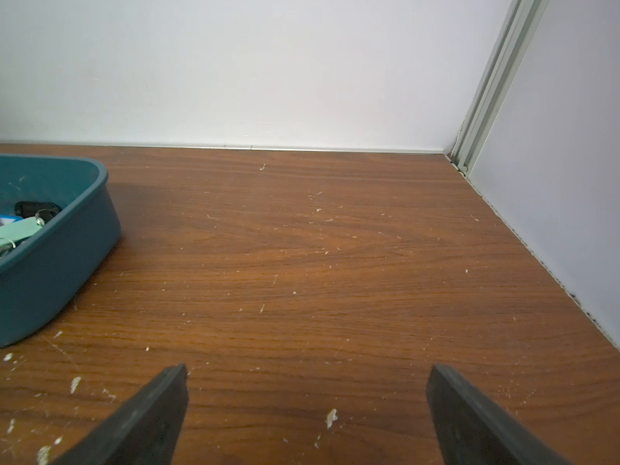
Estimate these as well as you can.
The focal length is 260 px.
lateral delta fingertips to the teal storage box at [0, 296]
(Unit: cm) Digits only. Use signs: + is right.
=> -19.2
The teal storage box at [0, 296] — how far ahead of the fingertips along the approach axis in cm? Digits only.
=> 7.0
